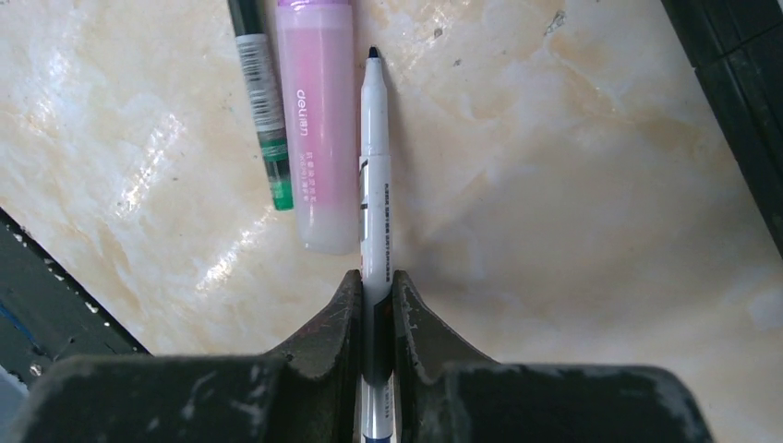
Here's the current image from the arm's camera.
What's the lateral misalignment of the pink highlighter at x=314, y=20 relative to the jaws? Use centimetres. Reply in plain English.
The lateral shift required before the jaws line up with the pink highlighter at x=314, y=20 is 1.8 centimetres left.
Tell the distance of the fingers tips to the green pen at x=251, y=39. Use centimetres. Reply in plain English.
Distance from the claw tips to the green pen at x=251, y=39 is estimated at 9.3 centimetres.
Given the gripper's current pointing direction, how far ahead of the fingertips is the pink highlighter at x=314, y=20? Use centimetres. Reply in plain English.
Moving straight along its axis, the tool tip reaches the level of the pink highlighter at x=314, y=20 after 3.6 centimetres.
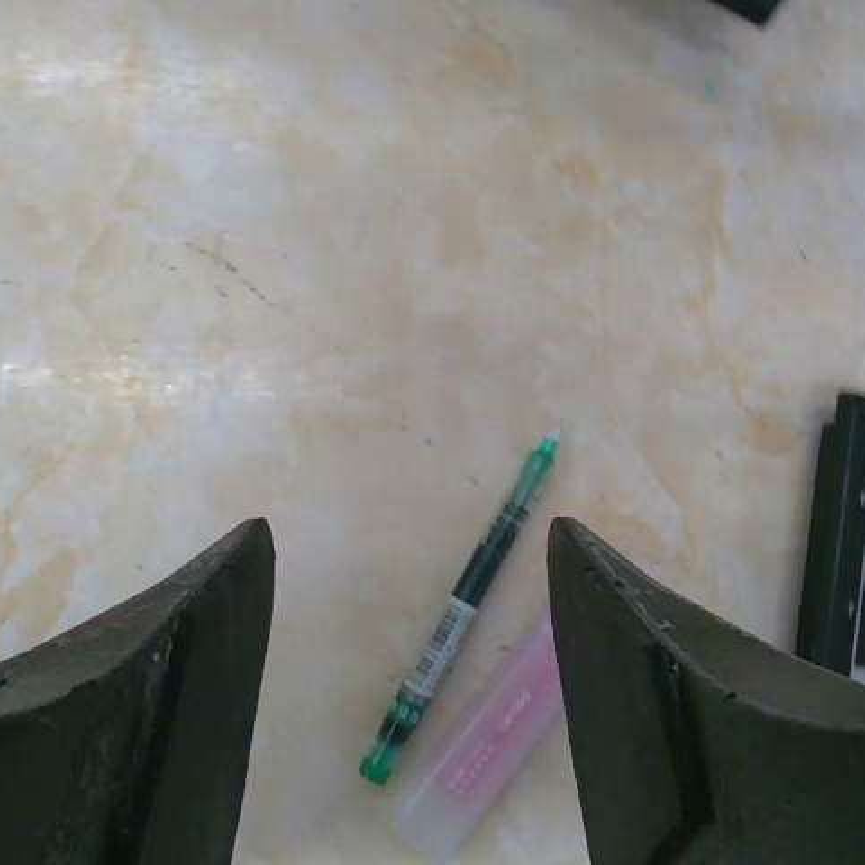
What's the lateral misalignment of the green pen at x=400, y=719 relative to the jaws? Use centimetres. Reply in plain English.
The lateral shift required before the jaws line up with the green pen at x=400, y=719 is 0.5 centimetres left.
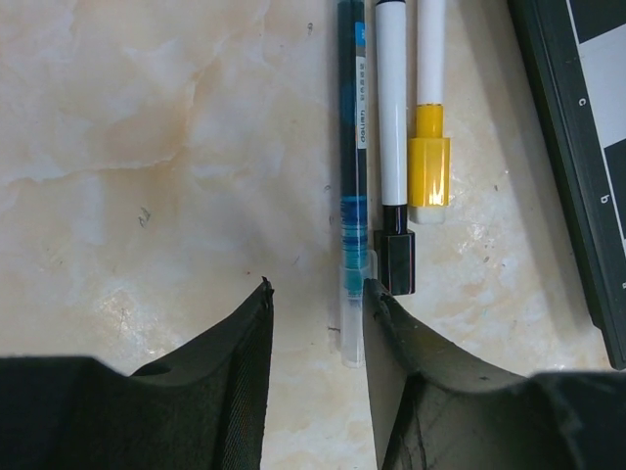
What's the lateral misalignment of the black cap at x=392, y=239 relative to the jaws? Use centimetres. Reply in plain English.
The lateral shift required before the jaws line up with the black cap at x=392, y=239 is 2.6 centimetres right.
